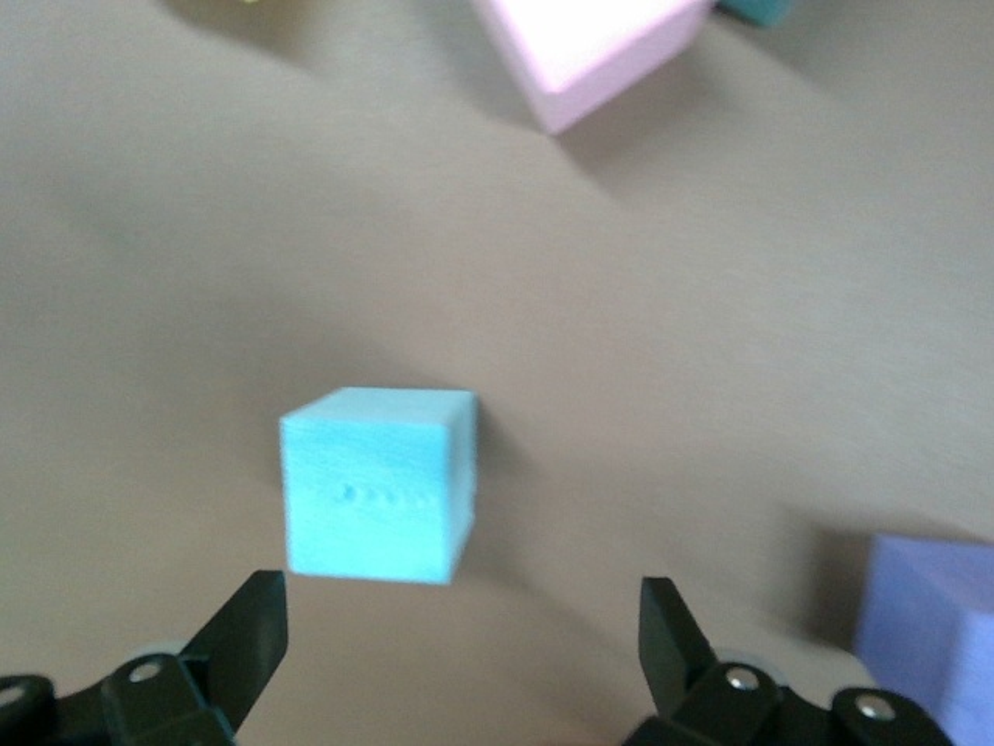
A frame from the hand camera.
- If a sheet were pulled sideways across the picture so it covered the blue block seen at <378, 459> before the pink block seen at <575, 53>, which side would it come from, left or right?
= left
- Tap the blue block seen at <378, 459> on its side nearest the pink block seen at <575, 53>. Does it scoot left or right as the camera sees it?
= left
